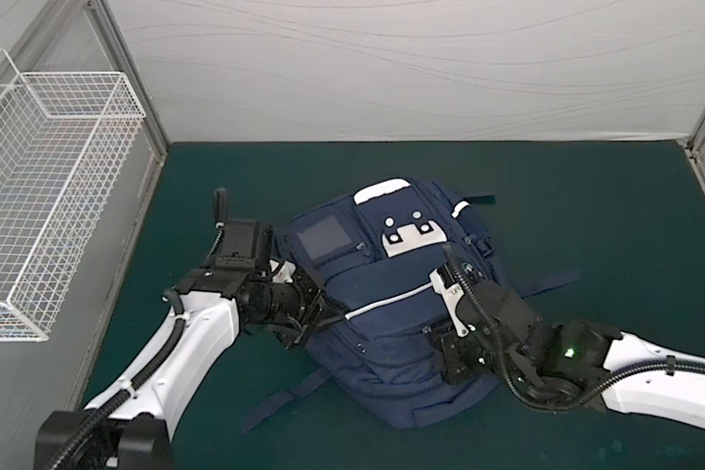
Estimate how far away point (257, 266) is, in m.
0.705
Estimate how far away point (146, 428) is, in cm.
42.5
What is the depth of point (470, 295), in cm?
56.8
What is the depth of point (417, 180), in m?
1.096
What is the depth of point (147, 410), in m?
0.447
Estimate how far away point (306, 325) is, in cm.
76.0
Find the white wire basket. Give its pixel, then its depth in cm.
(36, 155), 77.6 cm
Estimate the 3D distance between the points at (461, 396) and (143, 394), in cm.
49.4
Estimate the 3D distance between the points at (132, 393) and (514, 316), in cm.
37.2
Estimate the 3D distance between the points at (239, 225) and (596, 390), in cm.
44.9
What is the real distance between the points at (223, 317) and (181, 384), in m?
0.094
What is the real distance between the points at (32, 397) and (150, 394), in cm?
52.4
